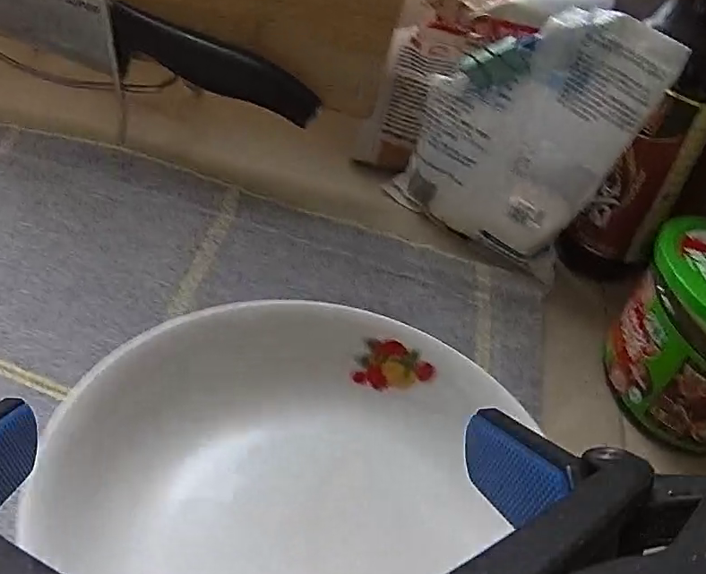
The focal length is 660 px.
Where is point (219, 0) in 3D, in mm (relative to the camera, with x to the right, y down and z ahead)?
(-71, -159, 344)

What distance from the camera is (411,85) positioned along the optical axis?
388 mm

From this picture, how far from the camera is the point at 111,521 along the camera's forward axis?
20.0 cm

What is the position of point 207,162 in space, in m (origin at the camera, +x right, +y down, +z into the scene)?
(-0.086, -0.074, 0.388)

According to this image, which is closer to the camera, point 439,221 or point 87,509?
point 87,509

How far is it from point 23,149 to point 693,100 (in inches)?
14.89

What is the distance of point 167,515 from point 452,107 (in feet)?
0.85

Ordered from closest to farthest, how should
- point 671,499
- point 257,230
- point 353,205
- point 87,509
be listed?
point 671,499
point 87,509
point 257,230
point 353,205

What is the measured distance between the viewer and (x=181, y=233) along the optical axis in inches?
13.43

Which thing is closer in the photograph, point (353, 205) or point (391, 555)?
point (391, 555)

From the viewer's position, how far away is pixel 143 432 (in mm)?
223

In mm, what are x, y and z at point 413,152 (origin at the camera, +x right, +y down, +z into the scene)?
(38, -82, 407)

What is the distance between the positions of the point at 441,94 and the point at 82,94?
238 mm

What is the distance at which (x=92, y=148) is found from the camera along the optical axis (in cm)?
37.3

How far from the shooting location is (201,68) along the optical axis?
0.34 meters

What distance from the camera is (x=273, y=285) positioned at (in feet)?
1.08

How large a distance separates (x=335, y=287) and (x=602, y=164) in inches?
6.07

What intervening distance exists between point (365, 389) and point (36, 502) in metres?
0.13

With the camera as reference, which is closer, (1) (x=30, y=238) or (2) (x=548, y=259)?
(1) (x=30, y=238)

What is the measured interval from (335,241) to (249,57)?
0.11 m

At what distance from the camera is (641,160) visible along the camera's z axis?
334 millimetres

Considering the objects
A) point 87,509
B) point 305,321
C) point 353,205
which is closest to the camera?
point 87,509

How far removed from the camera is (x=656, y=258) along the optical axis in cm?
30.5
